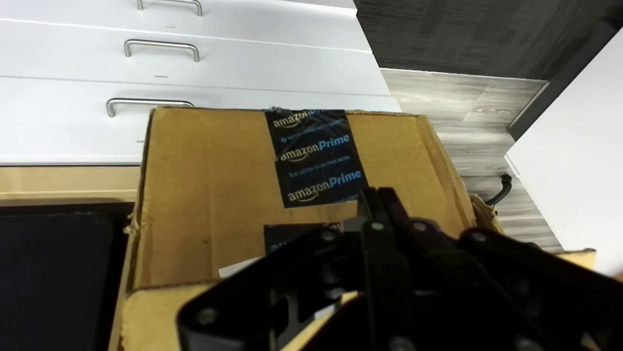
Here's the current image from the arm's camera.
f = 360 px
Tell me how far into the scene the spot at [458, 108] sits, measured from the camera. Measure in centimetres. 171.2 centimetres
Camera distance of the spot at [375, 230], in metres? 0.124 metres
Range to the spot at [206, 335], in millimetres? 79 millimetres
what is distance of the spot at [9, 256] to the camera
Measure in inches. 13.4 inches
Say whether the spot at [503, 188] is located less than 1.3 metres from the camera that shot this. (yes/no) no
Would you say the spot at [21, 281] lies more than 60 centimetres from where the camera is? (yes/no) no
